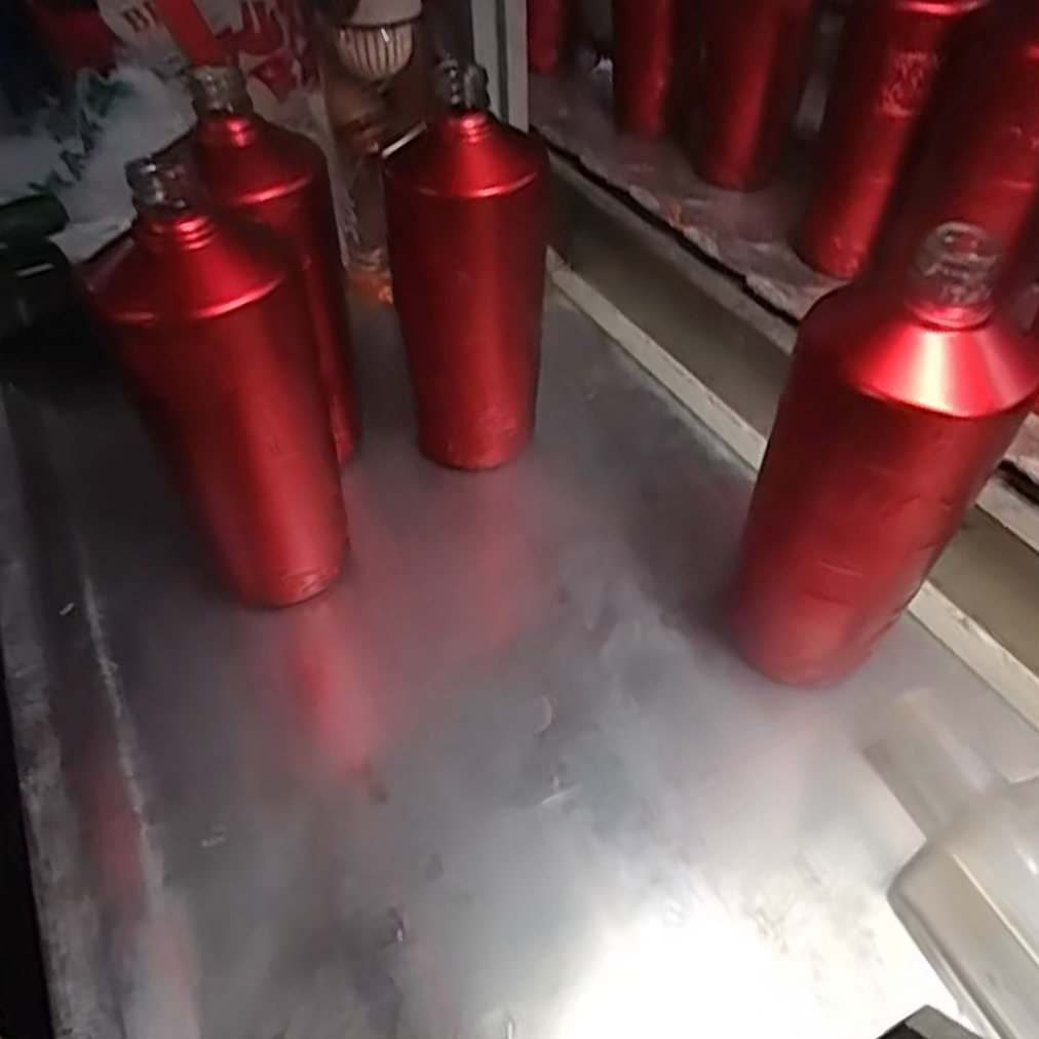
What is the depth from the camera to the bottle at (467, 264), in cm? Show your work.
Opposite edges: (467, 65), (464, 469)
True size across the view ~ 22.9 cm
Size in pixels = sqrt((467 - 464)**2 + (469 - 65)**2) = 404 px
Focal length ~ 820 px
Depth = focal length * true size / size in pixels = 820 * 22.9 / 404 = 46.5 cm
